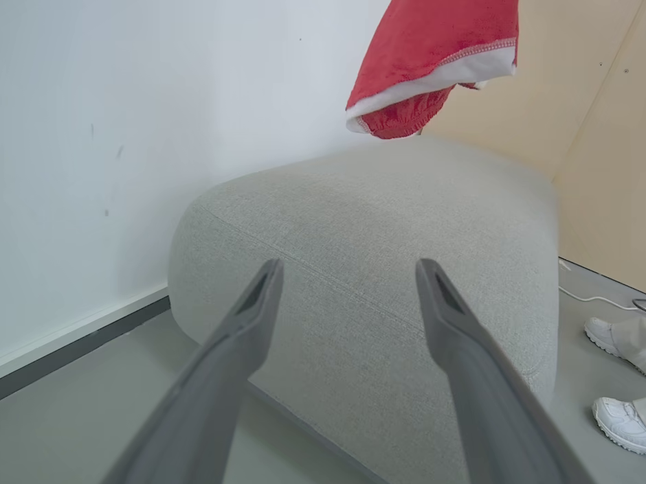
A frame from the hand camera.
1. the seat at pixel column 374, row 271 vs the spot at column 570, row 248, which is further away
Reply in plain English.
Comparing the seat at pixel column 374, row 271 with the spot at column 570, row 248, the object at greater depth is the spot at column 570, row 248.
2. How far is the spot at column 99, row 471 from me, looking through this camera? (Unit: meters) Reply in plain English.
Seen from the camera, the spot at column 99, row 471 lies at a depth of 0.430 meters.
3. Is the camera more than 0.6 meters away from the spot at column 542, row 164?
Yes
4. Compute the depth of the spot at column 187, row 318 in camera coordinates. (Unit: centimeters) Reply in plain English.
From where the picture was taken, the spot at column 187, row 318 is about 51.5 centimeters away.
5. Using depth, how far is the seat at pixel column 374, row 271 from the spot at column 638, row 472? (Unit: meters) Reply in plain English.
The distance separating the seat at pixel column 374, row 271 and the spot at column 638, row 472 is roughly 0.717 meters.
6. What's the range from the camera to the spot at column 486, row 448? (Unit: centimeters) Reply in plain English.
The spot at column 486, row 448 appears at a camera distance of 6.2 centimeters.
